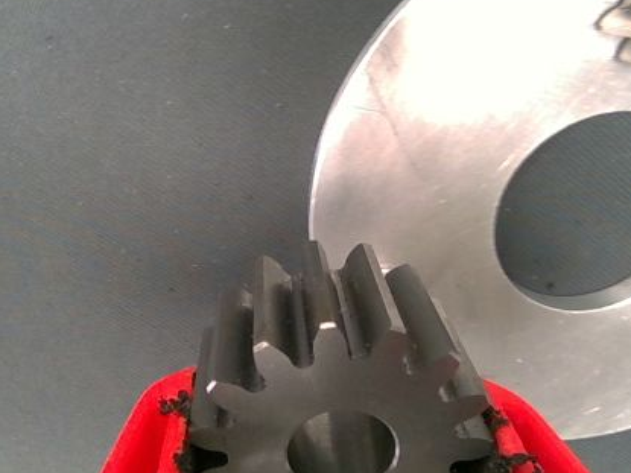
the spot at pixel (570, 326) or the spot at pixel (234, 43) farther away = The spot at pixel (570, 326)
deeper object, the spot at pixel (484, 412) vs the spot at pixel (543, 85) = The spot at pixel (543, 85)
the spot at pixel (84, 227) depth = 14 centimetres
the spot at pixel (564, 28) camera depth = 13 centimetres
